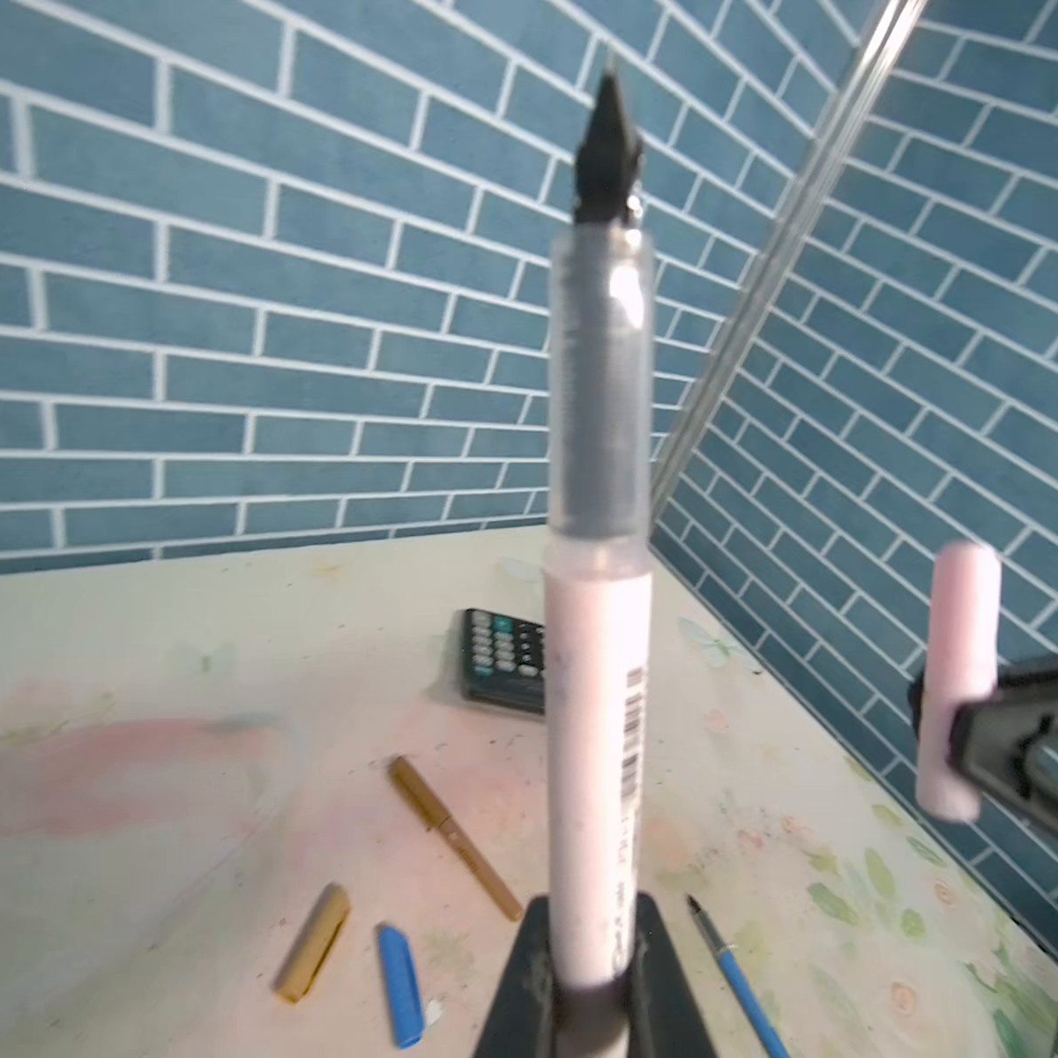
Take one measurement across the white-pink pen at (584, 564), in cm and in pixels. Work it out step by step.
Physical span ≈ 1.2 cm
Edge pixels: (545, 563), (653, 566)
Span in the image = √((653 − 545)² + (566 − 563)²) = 108 px
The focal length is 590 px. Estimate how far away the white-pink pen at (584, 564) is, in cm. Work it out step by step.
Distance = focal length × physical span ÷ span in the image = 590 × 1.2 ÷ 108 = 6.6 cm
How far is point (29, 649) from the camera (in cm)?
40.6
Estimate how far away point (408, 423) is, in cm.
58.7
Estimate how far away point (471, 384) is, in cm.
60.1
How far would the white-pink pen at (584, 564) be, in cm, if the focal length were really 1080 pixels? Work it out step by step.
Distance = focal length × physical span ÷ span in the image = 1080 × 1.2 ÷ 108 = 12.0 cm
